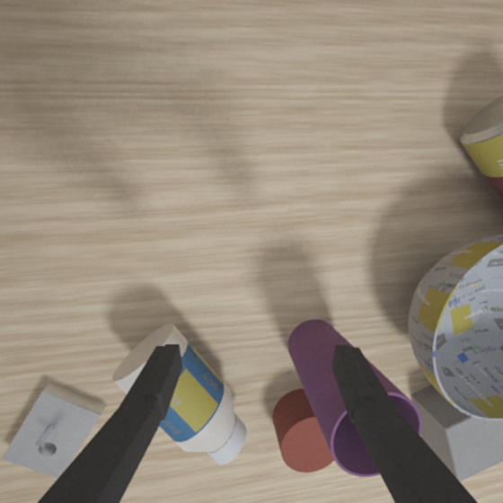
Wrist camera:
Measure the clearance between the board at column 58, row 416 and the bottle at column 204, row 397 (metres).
~0.042 m
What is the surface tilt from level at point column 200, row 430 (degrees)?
~11°
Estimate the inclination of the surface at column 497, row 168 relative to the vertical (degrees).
~1°
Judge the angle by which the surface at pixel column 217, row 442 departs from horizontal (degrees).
~30°
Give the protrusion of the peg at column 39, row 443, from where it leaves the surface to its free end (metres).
~0.011 m
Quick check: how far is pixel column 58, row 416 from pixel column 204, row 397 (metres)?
~0.112 m
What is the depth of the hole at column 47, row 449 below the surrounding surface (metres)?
~0.006 m
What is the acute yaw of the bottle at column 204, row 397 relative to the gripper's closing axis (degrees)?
~55°
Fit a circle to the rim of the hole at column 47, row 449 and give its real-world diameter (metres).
~0.012 m
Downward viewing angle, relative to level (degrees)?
~77°
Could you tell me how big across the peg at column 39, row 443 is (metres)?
~0.005 m
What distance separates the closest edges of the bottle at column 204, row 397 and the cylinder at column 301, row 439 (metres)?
~0.027 m
